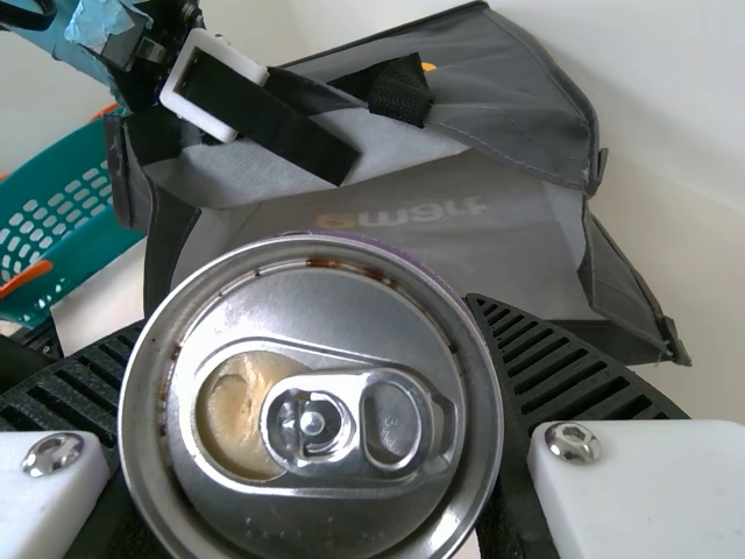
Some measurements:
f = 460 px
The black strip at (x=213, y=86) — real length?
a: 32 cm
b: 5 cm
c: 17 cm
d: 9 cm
d: 9 cm
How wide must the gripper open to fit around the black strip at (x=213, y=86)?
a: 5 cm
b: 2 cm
b: 2 cm
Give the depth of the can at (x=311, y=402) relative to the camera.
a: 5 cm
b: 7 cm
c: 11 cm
b: 7 cm
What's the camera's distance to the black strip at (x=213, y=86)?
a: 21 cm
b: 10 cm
a: 21 cm
